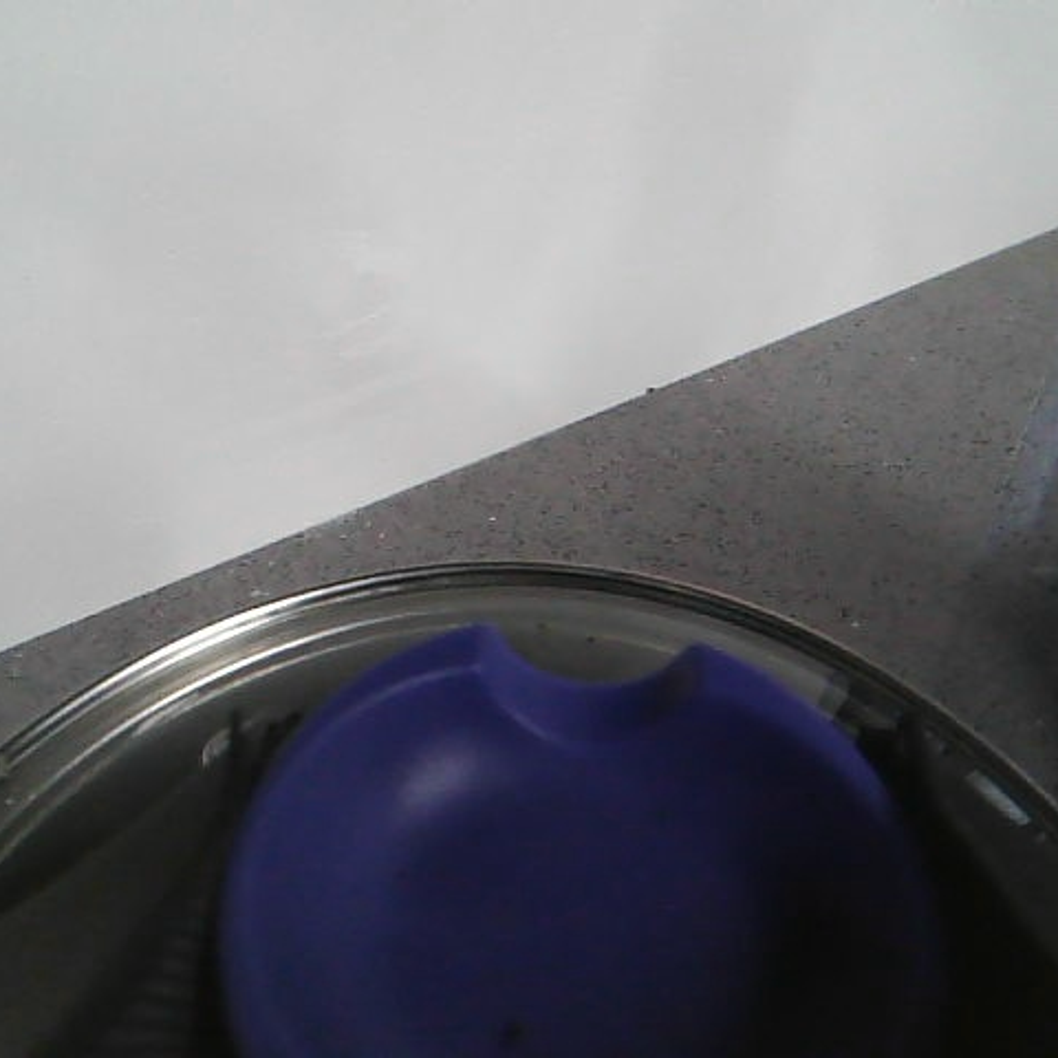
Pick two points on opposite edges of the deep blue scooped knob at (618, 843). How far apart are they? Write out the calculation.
Real size ~ 5.5 cm
Opposite edges: (241, 843), (909, 843)
Size in pixels = 909 - 241 = 668 px
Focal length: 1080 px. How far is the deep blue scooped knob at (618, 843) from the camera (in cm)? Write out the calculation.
Distance from the camera = focal length * real size / size in pixels = 1080 * 5.5 / 668 = 8.9 cm
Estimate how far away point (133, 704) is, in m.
0.162
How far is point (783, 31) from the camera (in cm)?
44.1
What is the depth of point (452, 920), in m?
0.092
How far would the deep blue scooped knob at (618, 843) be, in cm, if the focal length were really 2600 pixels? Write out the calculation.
Distance from the camera = focal length * real size / size in pixels = 2600 * 5.5 / 668 = 21.4 cm
